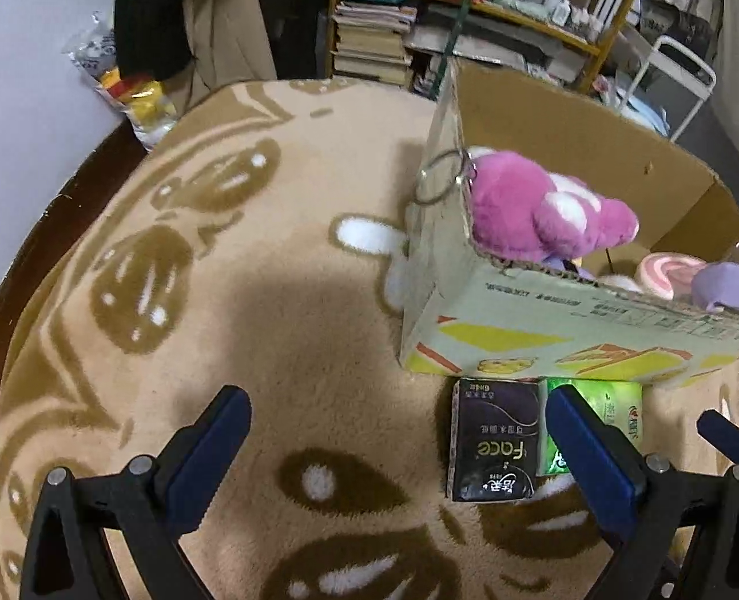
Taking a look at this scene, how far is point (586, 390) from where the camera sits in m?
0.16

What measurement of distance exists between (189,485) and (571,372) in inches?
7.12

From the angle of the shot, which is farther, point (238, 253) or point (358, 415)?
point (238, 253)

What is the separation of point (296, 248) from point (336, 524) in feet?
0.54

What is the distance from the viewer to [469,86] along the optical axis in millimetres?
171

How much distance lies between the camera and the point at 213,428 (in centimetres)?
8.5

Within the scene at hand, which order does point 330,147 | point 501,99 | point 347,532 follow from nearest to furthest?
1. point 347,532
2. point 501,99
3. point 330,147

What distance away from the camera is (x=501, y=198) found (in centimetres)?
11.7

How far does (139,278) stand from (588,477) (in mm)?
262

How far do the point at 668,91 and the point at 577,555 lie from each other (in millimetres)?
1163

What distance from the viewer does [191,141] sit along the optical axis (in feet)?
0.95

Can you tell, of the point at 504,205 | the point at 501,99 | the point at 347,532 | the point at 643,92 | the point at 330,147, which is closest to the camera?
the point at 504,205

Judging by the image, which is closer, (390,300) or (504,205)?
(504,205)

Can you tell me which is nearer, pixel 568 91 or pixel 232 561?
pixel 232 561

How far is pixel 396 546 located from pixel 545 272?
0.15 m

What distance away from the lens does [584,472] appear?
74mm

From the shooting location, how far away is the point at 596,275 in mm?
235

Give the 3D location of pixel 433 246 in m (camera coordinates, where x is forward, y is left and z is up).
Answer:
(0.134, -0.025, 0.021)

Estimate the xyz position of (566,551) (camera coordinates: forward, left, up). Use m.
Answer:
(0.149, -0.115, -0.156)

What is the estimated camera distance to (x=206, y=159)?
27.3 cm

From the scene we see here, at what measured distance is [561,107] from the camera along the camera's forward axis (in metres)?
0.17

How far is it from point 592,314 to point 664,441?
0.19m

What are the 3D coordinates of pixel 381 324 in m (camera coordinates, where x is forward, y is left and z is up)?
(0.201, -0.007, -0.014)
